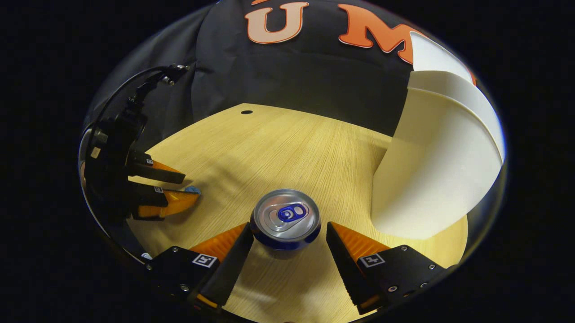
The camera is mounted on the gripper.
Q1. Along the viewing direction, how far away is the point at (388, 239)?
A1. 154 mm

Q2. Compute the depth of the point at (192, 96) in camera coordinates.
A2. 511 mm

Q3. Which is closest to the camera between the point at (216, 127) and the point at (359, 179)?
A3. The point at (359, 179)

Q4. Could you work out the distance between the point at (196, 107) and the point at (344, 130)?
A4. 675 mm

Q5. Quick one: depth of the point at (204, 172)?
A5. 239 mm

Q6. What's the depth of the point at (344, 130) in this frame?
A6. 438 mm

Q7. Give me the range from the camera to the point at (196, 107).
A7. 552 mm

